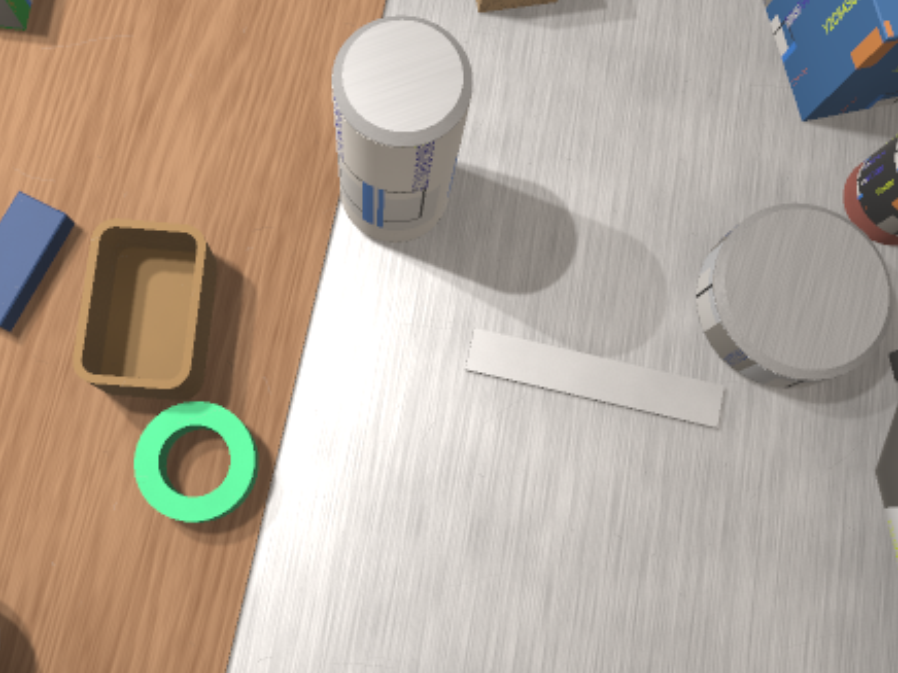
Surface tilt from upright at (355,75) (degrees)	90 degrees
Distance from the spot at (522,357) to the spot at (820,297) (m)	0.140 m
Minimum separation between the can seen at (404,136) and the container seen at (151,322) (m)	0.067 m
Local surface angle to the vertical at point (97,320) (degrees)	1 degree
